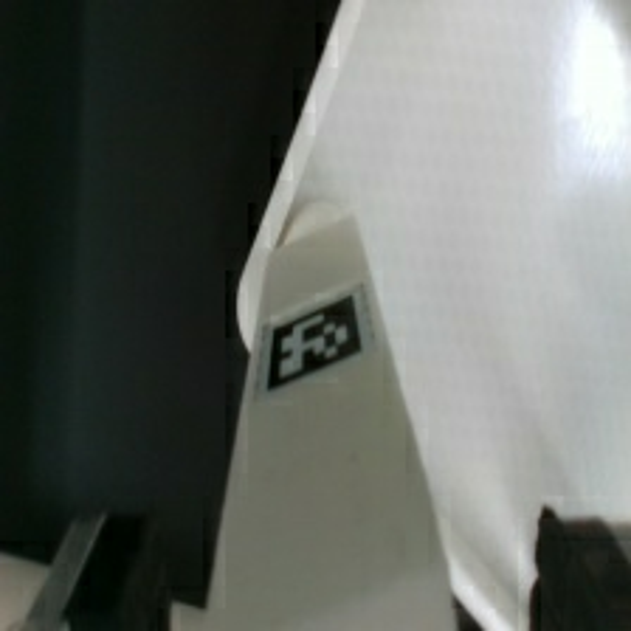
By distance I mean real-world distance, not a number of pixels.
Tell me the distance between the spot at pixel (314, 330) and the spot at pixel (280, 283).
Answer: 1.8 cm
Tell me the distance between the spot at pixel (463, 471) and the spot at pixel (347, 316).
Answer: 12.2 cm
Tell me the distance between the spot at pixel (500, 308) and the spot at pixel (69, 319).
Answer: 18.1 cm
